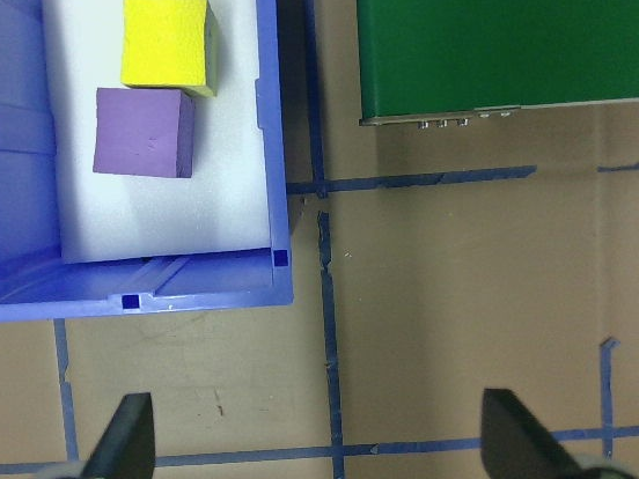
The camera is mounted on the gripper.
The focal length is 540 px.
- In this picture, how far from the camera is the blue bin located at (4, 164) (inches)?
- approximately 14.4 inches
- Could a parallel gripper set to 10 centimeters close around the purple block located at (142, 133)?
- yes
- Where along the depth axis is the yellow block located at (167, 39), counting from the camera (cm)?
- approximately 36.5 centimeters
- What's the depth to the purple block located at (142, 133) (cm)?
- approximately 37.0 centimeters
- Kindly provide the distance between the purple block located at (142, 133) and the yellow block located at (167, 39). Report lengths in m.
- approximately 0.066 meters
